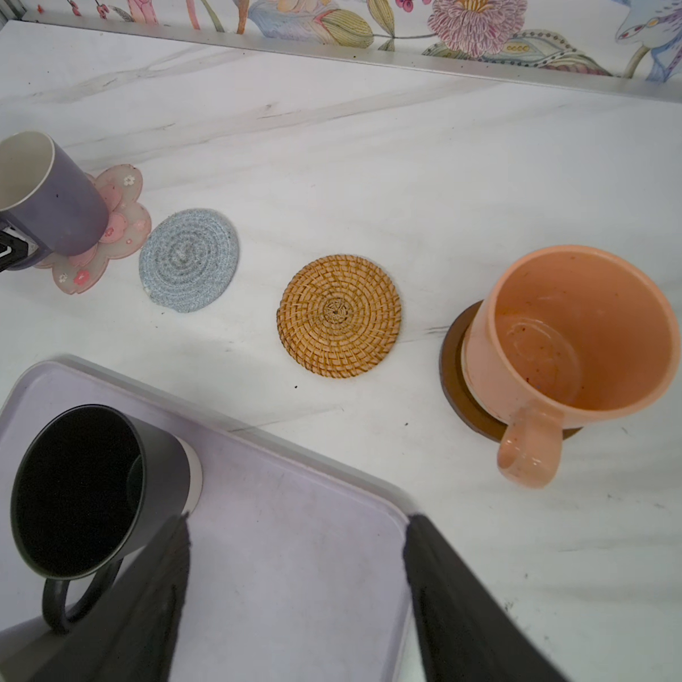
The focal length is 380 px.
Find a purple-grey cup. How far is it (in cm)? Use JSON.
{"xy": [21, 181], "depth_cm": 39.3}
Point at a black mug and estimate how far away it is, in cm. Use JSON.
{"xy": [109, 474], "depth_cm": 29.3}
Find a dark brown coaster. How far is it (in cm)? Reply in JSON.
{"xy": [476, 418], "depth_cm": 28.1}
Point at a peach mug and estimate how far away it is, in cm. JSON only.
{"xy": [571, 342], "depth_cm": 27.2}
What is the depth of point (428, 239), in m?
0.347
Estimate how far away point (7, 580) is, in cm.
31.5
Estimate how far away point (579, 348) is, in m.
0.267
